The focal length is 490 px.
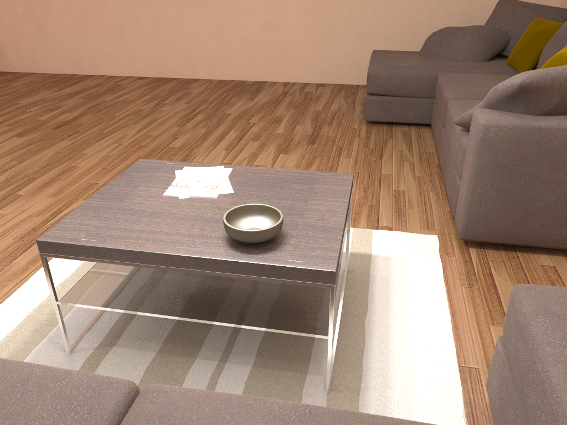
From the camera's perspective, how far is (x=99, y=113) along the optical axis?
5394 mm

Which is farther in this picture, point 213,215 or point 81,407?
point 213,215

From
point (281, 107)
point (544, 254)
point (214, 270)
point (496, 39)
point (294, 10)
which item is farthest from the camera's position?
point (294, 10)

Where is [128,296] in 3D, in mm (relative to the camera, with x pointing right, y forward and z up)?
(-625, 1982, -339)

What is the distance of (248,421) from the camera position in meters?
1.09

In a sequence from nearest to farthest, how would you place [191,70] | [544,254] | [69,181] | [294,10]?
1. [544,254]
2. [69,181]
3. [294,10]
4. [191,70]

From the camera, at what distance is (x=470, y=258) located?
2717mm

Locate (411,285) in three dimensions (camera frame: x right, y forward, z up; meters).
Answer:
(0.65, 2.49, -0.37)

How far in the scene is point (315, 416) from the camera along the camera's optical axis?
1.10m

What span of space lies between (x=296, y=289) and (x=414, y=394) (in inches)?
23.6

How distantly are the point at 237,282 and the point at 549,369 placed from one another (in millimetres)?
1193

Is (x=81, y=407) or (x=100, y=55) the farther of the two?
(x=100, y=55)

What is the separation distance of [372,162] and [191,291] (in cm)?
241

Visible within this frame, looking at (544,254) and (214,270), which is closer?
(214,270)

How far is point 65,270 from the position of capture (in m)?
2.62

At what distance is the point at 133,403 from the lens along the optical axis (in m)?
1.19

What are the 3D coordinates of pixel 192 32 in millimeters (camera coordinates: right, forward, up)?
(-1230, 6674, 2450)

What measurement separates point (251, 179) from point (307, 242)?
635 mm

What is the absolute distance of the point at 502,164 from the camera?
253cm

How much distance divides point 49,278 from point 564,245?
255cm

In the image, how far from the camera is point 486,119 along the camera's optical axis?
2.47m

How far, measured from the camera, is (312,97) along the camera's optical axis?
598cm

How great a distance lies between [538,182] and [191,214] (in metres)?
1.78
